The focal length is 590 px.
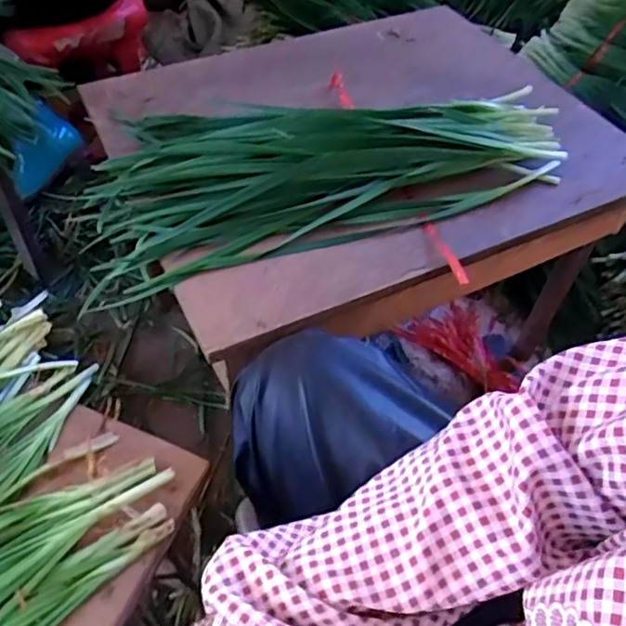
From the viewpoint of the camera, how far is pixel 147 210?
594 millimetres

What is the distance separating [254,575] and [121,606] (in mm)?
157

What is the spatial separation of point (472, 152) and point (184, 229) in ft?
1.033

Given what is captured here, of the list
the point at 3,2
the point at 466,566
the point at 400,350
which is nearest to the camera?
the point at 466,566

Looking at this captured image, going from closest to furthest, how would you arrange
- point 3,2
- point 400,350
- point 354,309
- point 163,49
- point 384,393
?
point 384,393
point 354,309
point 3,2
point 400,350
point 163,49

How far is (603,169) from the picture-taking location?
687 millimetres

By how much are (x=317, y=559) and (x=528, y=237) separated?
1.422 feet

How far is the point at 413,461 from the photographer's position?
1.158 feet

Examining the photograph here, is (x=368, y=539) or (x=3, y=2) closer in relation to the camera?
(x=368, y=539)

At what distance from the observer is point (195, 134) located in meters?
0.657

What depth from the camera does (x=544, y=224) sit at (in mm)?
627

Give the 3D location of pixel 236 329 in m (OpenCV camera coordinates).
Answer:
(-0.068, 0.015, 0.524)

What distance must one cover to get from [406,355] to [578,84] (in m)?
0.675

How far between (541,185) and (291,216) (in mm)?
292

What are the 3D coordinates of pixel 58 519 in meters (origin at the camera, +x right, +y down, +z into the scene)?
(-0.191, 0.155, 0.439)

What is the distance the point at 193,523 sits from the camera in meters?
0.805

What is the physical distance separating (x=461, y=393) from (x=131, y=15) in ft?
2.927

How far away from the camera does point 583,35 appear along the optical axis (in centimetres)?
125.9

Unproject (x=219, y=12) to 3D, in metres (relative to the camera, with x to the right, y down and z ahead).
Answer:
(-0.259, -0.834, 1.627)

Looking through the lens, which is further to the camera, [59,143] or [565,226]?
[59,143]

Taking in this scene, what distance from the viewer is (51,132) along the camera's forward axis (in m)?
1.147

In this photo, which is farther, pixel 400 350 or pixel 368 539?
pixel 400 350

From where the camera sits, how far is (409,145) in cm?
61.2
